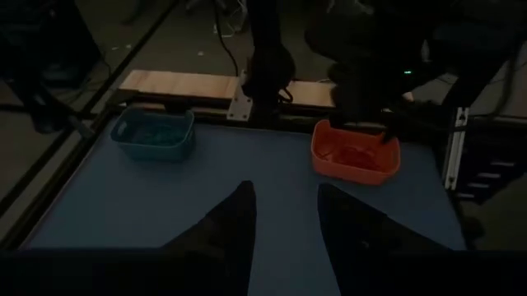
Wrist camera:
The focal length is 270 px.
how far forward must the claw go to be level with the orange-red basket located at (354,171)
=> About 33.6 cm along the axis.
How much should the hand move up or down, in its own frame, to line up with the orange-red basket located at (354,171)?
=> Go 14.1 cm down.
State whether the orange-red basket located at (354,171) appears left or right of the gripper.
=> From what I can see, right.
